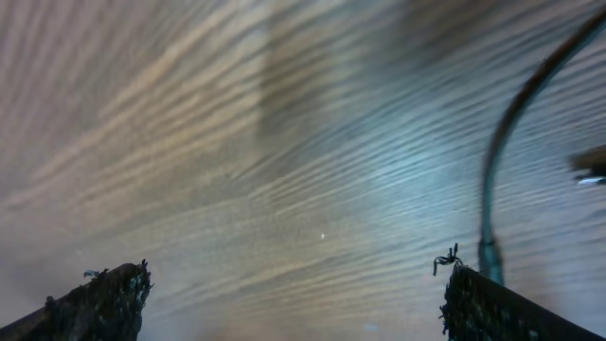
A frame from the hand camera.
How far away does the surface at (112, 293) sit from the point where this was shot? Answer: 3.0 inches.
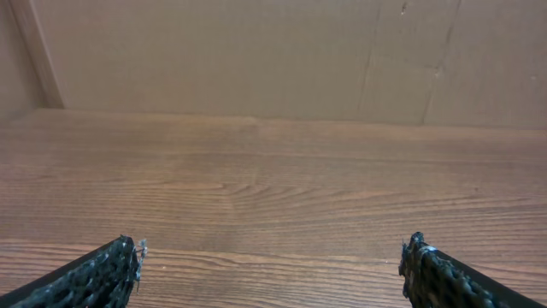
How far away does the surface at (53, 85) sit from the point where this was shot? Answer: 23.9 inches.
